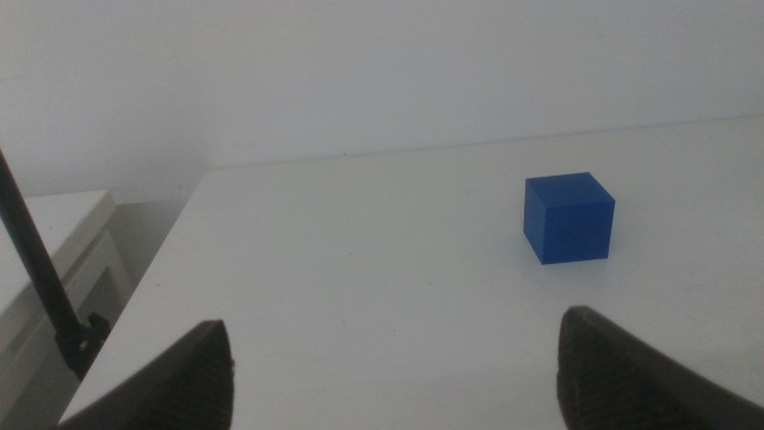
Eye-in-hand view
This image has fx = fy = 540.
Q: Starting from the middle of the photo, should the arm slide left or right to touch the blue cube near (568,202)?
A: right
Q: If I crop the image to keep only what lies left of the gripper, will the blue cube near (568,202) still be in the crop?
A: no
